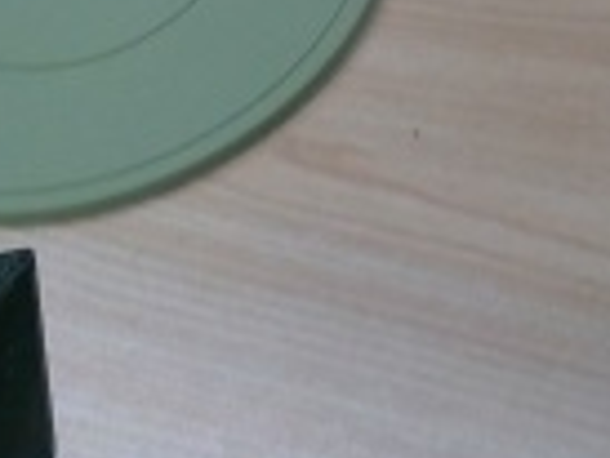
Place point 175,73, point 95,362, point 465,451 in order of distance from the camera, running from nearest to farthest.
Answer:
point 465,451
point 95,362
point 175,73

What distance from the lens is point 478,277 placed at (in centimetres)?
18.8

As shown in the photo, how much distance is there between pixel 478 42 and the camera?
0.217 meters

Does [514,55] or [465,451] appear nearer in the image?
[465,451]

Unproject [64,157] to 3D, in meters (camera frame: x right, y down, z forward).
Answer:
(-0.054, -0.016, 0.222)

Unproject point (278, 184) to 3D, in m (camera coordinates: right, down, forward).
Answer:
(-0.005, -0.010, 0.208)

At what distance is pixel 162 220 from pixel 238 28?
0.053 metres

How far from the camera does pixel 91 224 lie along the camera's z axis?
212 millimetres

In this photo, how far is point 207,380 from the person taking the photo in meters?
0.189

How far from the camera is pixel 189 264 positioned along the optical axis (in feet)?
0.664

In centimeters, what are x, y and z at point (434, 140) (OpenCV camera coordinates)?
(2.8, -1.9, 20.6)

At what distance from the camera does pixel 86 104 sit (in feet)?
0.752

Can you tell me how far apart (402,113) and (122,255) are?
0.067 m

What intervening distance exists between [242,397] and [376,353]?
0.027 m

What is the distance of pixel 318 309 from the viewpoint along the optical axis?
0.192 m

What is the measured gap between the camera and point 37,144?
0.740ft

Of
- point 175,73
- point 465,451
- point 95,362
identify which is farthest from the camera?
point 175,73

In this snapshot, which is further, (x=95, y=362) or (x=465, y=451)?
(x=95, y=362)

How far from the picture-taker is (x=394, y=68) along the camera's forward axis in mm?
218

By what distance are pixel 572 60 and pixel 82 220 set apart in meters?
0.113

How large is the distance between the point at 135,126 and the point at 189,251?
0.120 feet

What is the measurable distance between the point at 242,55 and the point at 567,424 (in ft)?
0.370
